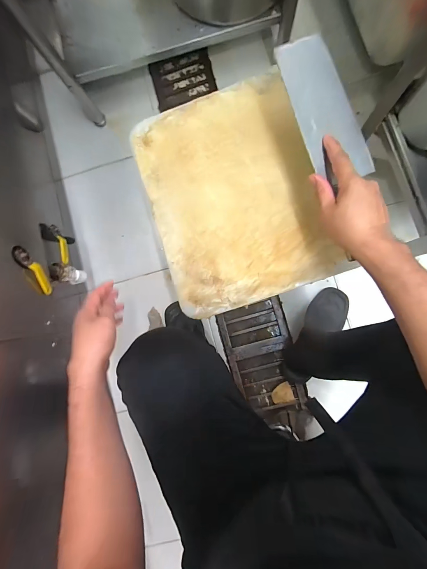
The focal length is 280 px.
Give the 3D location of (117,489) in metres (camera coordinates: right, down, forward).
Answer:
(-0.121, 0.257, 0.346)

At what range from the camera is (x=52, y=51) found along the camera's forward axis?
0.656 metres

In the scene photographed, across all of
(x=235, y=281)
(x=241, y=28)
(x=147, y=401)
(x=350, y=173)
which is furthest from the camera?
(x=241, y=28)

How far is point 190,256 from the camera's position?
49.7cm

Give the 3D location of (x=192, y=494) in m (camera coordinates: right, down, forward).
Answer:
(-0.029, 0.295, 0.386)

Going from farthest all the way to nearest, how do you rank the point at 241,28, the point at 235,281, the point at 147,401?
the point at 241,28
the point at 235,281
the point at 147,401

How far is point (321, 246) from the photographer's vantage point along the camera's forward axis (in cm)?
46.2

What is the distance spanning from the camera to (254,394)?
33.71 inches

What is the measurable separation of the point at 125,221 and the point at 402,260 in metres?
0.807

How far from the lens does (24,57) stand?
2.971ft

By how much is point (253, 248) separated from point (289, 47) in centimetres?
28.6

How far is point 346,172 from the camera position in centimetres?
36.3

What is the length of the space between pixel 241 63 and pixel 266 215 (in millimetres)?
711

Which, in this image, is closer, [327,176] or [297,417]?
[327,176]

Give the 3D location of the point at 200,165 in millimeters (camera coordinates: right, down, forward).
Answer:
(-24, -220, 508)

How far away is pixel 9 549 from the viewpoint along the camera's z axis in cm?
32.6

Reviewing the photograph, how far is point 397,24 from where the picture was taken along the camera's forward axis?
56.5 cm

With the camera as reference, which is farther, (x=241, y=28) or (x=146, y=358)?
(x=241, y=28)

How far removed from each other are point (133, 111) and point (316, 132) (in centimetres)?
78.8

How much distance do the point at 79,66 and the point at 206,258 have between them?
2.531 feet

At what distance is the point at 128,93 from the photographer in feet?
3.012

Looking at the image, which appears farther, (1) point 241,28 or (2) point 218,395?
(1) point 241,28

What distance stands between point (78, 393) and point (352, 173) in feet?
1.548
